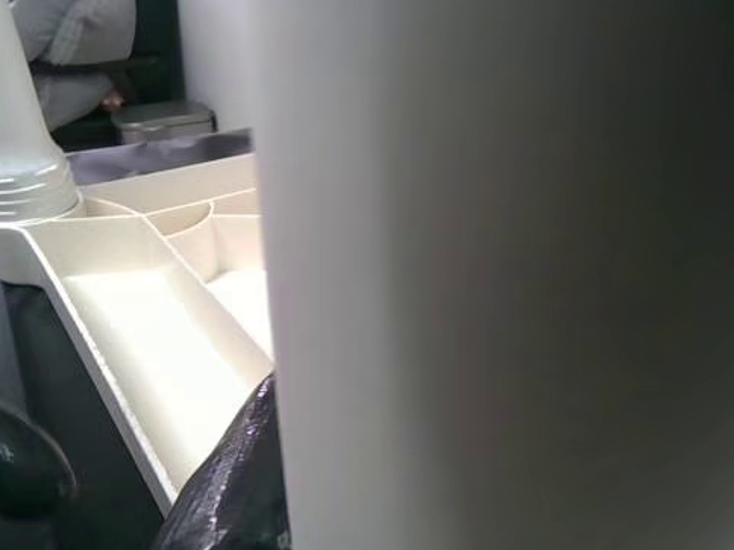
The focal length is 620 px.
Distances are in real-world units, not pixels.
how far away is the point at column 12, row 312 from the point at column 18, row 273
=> approx. 0.022 meters
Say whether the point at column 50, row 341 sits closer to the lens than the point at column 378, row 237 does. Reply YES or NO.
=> NO
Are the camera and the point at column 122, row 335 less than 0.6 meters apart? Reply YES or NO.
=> YES
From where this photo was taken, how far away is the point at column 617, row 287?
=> approx. 0.048 meters
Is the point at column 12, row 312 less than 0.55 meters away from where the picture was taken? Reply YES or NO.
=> YES
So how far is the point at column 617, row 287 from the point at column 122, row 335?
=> approx. 0.274 meters
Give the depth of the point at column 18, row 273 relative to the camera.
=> approx. 0.323 meters
